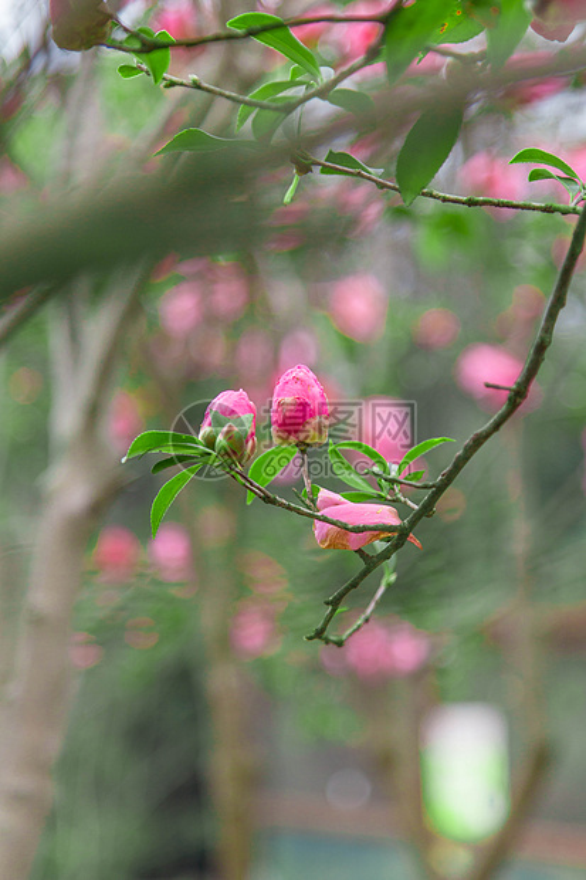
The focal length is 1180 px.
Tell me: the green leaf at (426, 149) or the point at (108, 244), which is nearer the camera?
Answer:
The point at (108, 244).
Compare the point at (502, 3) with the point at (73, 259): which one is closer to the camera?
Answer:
The point at (73, 259).
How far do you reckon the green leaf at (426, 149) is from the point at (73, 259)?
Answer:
23.7 cm.
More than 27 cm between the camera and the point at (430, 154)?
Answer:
Yes.
